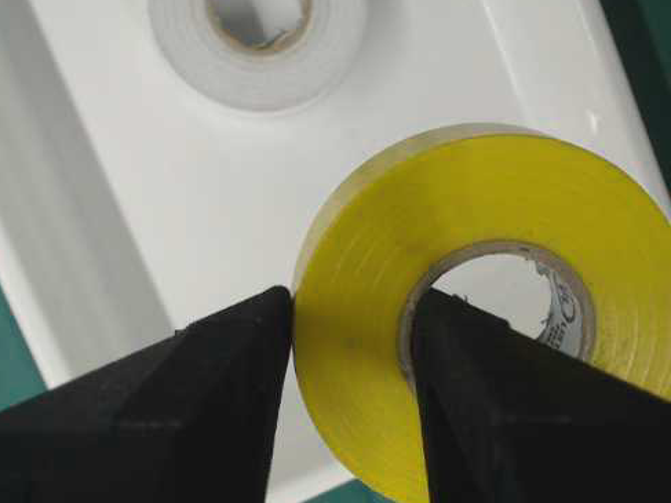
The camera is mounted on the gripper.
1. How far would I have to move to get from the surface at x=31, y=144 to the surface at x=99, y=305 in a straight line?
~6.2 centimeters
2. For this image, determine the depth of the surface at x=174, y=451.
Looks like 9.1 centimeters.
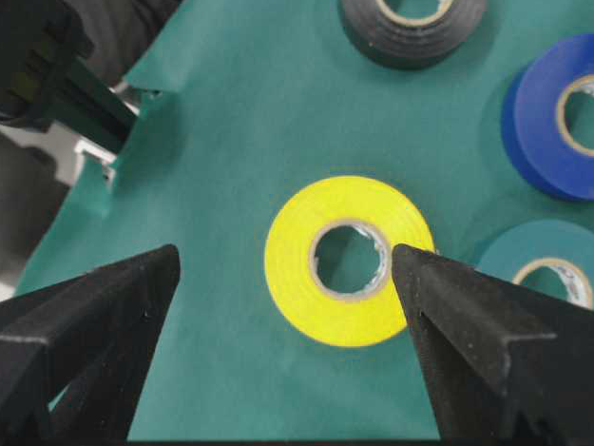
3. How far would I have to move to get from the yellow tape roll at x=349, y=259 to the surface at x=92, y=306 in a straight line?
~18.7 centimeters
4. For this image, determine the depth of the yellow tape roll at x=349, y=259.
Looks like 28.0 centimeters.
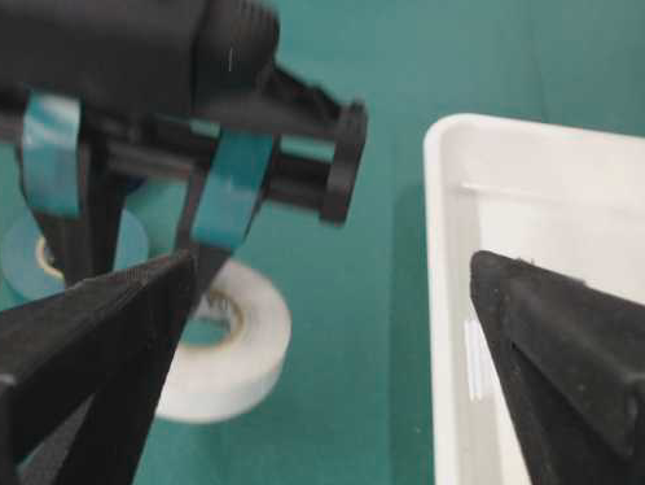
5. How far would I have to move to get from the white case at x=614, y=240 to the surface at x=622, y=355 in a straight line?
~42.2 centimeters
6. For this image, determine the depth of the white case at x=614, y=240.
Looks like 49.1 centimeters.
